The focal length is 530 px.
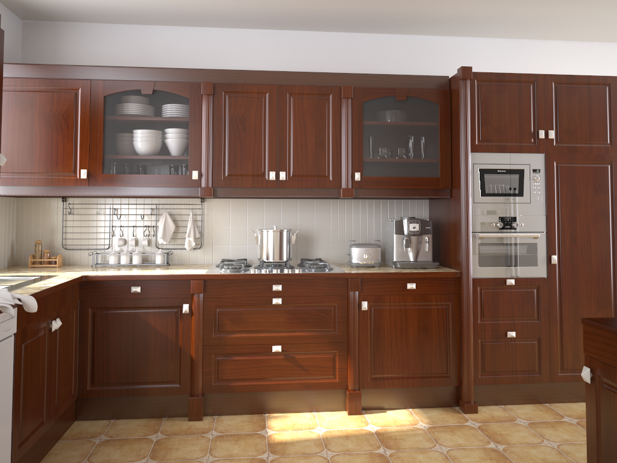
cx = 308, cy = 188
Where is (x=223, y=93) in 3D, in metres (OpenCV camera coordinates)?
(-0.51, -0.58, 3.23)

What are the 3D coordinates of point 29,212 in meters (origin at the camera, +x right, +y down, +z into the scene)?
(-1.84, 0.16, 3.51)

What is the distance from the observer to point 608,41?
398 centimetres

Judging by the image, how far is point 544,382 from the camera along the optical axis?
323cm

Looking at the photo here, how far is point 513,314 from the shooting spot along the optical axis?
10.6 ft

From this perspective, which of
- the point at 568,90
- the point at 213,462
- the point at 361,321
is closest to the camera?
the point at 213,462

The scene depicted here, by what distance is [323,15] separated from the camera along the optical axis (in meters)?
3.47

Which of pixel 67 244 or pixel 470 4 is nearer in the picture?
pixel 470 4

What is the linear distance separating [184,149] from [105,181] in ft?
1.63

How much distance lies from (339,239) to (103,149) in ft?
5.40

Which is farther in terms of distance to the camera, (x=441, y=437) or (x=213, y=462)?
(x=441, y=437)

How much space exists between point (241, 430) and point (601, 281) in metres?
2.33

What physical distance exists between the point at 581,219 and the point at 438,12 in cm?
157

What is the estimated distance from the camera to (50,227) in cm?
353

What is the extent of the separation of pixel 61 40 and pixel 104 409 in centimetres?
238

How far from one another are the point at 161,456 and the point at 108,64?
8.09 feet

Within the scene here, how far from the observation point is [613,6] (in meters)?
3.32

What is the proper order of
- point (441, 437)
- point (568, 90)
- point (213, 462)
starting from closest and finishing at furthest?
1. point (213, 462)
2. point (441, 437)
3. point (568, 90)

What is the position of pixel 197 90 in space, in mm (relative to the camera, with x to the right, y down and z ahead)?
(-666, -594, 3206)

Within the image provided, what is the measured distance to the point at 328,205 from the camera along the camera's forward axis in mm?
3723

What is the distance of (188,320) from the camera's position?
9.92ft

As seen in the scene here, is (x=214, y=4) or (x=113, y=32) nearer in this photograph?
(x=214, y=4)

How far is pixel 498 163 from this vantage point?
327cm
